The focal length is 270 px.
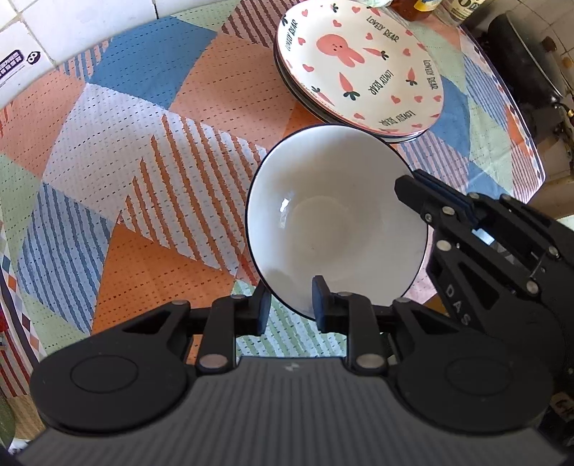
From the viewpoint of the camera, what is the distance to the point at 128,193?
0.222 m

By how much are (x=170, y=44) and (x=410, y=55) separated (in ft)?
0.973

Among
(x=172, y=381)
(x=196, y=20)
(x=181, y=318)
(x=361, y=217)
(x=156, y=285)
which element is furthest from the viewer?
(x=196, y=20)

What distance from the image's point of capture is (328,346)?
24.6 cm

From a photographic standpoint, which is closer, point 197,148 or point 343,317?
point 343,317

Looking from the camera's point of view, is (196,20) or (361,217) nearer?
(361,217)

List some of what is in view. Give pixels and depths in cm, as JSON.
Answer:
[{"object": "white bowl", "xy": [333, 222], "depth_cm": 19.1}]

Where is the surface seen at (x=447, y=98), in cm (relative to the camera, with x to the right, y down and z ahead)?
(23.6, -18.7, 31.6)

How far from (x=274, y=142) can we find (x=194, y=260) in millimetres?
136

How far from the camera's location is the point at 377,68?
0.873 feet

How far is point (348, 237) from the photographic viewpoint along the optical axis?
0.192 m

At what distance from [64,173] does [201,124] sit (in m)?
0.164

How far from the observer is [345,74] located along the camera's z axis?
0.256m

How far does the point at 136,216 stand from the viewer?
0.221 m

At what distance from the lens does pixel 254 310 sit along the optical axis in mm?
98

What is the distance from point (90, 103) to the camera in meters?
0.215

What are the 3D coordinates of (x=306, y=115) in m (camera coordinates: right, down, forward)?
(0.018, -0.112, 0.265)

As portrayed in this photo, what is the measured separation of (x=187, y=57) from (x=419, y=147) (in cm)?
29.4
